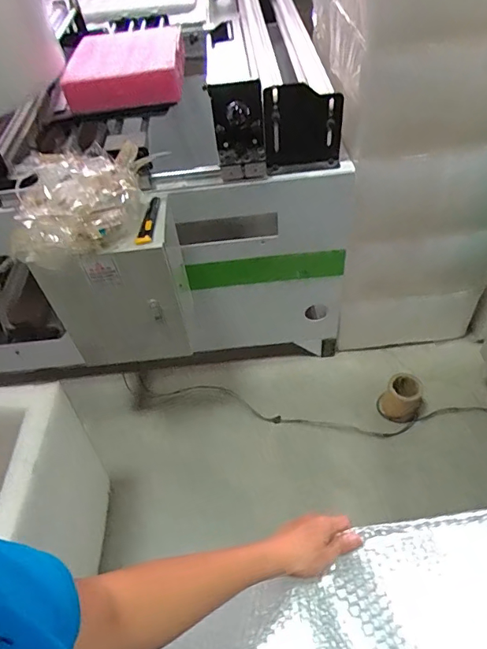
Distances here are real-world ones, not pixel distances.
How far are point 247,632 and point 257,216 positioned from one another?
36.14 inches

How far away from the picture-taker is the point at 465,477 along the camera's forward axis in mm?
1250

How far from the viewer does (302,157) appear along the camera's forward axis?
108.9cm

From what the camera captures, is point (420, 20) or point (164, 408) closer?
point (420, 20)

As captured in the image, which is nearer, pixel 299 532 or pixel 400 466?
pixel 299 532

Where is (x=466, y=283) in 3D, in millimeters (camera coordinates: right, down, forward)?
(692, -129, 1421)

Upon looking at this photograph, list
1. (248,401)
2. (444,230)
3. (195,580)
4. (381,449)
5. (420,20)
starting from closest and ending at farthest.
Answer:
(195,580) < (420,20) < (444,230) < (381,449) < (248,401)

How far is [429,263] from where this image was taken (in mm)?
1347

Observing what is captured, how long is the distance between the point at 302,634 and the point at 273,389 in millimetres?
1049

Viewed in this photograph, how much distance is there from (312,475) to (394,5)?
3.932 ft

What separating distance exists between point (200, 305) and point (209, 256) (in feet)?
0.65

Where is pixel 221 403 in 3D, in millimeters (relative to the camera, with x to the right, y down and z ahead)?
(-73, 268, 1547)

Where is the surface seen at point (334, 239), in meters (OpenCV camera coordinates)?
(0.252, -0.234, 1.263)

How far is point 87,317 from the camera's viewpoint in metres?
1.16

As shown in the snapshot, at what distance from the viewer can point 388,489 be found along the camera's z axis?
4.290 ft

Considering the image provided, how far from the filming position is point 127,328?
46.34 inches

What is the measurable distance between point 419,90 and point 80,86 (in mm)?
820

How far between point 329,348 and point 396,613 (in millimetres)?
1134

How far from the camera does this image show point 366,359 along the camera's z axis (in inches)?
64.10

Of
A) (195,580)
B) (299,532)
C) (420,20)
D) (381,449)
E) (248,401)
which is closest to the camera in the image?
(195,580)

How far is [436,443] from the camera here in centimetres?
135.5

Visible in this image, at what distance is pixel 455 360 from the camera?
62.35 inches

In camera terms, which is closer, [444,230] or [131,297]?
[131,297]
